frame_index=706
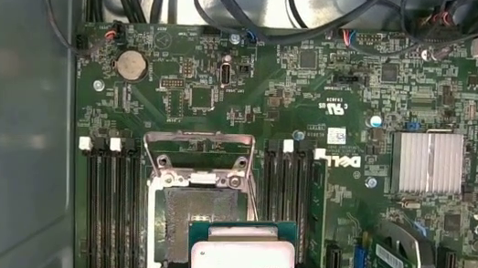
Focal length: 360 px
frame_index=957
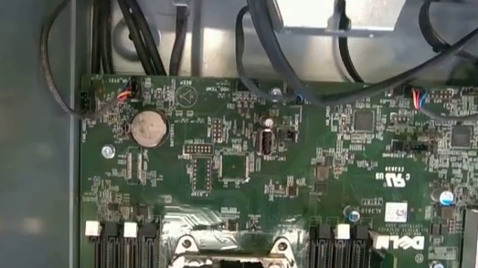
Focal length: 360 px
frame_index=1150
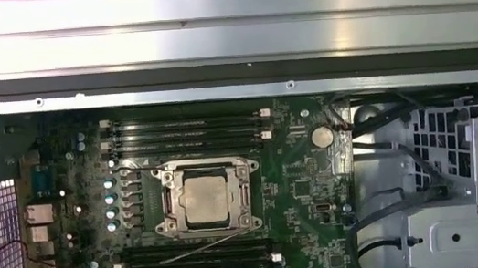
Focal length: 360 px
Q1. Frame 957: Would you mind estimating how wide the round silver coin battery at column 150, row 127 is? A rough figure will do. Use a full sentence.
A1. Width-wise, the round silver coin battery at column 150, row 127 comes in at 0.02 m.

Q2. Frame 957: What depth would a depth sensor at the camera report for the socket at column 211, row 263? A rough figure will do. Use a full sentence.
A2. The socket at column 211, row 263 appears at a camera distance of 0.21 m.

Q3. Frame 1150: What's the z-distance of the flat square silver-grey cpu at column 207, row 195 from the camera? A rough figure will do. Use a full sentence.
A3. The flat square silver-grey cpu at column 207, row 195 is at a depth of 0.34 m.

